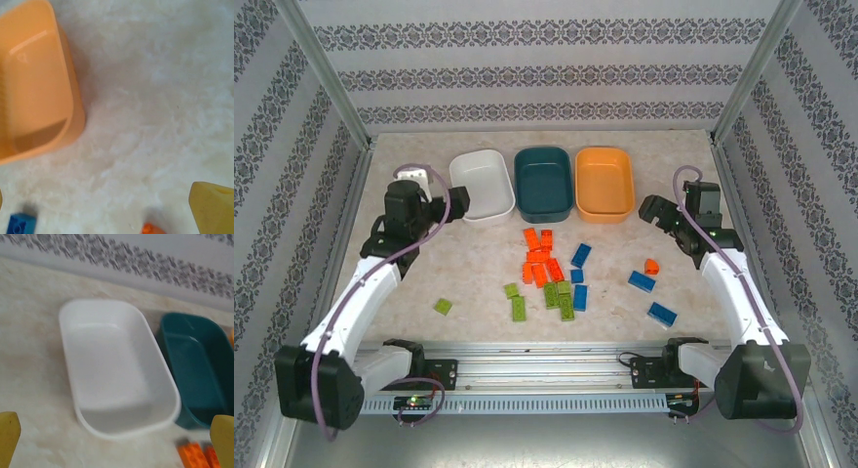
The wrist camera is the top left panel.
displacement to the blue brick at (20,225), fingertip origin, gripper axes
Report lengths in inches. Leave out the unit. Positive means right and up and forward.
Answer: -3.9, -6.7, 4.0
